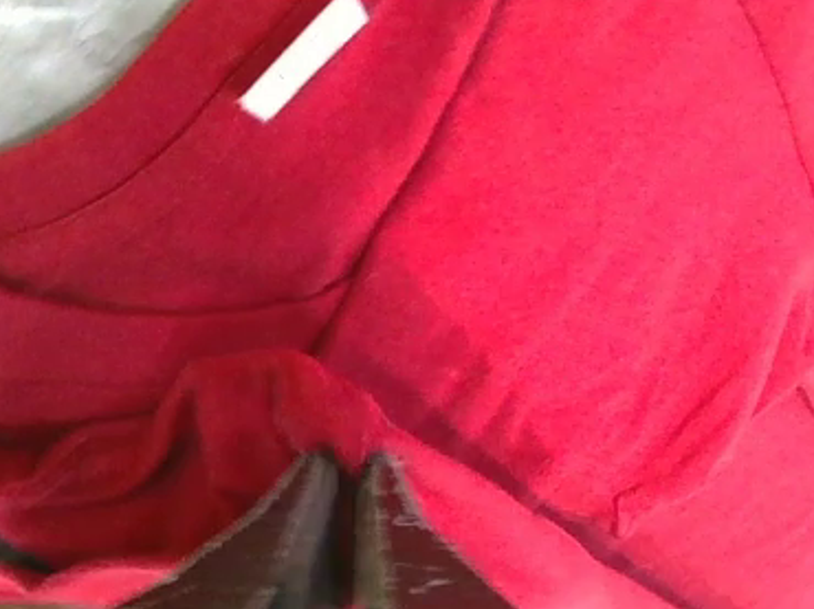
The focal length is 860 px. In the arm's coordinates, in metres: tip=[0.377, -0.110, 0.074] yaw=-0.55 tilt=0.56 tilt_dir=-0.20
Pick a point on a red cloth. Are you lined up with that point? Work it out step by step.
Red cloth: pixel (610, 238)
Where the gripper would land: (227, 298)
Error right in the image ≈ 0.107 m
Error up in the image ≈ -0.015 m, after correcting for the viewing angle (in raw pixels, the point is above the landing spot)
Image right, in the arm's axes = (cos(yaw), sin(yaw)) = (cos(-0.55), sin(-0.55)) = (0.853, -0.523)
Image up, in the arm's axes = (-sin(yaw), cos(yaw)) = (0.523, 0.853)
Move = error right × image right + error up × image up = 0.107 × (0.853, -0.523) + (-0.015) × (0.523, 0.853) = (0.083, -0.069) m
Target = tip + move = (0.377, -0.110) + (0.083, -0.069) = (0.460, -0.179) m
Length of the move = √(0.083² + (-0.069)²) = 0.108 m
Lined up (within 0.02 m)? 0.108 ≥ 0.02, so no
